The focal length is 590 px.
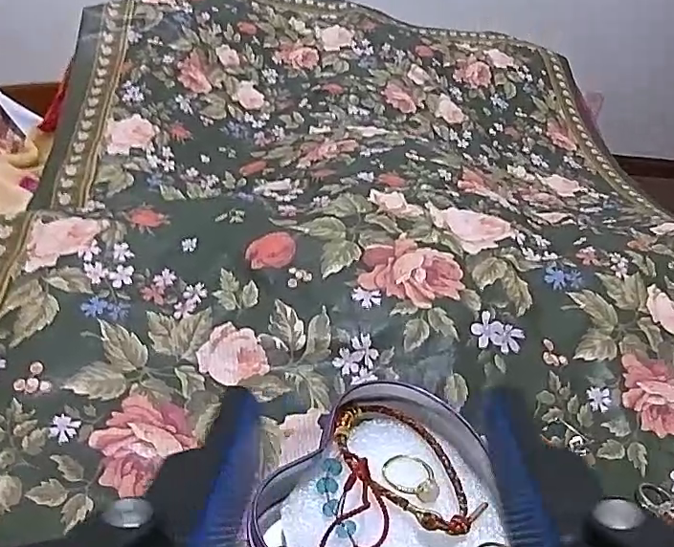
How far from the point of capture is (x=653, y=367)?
0.982 ft

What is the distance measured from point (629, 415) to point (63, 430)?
275mm

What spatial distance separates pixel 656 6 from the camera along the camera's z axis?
1.567m

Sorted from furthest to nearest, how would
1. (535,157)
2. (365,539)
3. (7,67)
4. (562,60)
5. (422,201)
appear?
(7,67), (562,60), (535,157), (422,201), (365,539)

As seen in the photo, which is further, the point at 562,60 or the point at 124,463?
the point at 562,60

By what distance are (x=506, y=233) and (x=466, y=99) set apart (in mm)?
456

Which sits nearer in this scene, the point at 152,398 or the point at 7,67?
the point at 152,398

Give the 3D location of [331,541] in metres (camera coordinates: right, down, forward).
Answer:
(-0.003, 0.094, 0.192)

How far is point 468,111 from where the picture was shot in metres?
0.750

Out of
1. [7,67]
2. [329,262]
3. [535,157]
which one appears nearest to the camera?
[329,262]

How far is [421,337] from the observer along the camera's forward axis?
0.287 meters

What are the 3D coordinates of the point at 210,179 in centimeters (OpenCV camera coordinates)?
(-11.9, -8.8, 53.9)

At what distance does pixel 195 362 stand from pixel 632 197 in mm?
639

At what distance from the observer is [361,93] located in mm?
693

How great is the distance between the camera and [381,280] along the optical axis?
310mm

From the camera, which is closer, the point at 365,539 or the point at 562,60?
the point at 365,539

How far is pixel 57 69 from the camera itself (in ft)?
4.631

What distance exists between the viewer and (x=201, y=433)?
0.241 metres

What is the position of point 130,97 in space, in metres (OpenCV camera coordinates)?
(-0.218, -0.183, 0.571)

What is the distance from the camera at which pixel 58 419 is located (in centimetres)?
22.9

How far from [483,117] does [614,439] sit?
575 millimetres

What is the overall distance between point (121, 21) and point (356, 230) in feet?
1.586

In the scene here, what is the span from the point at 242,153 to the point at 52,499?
0.448 m
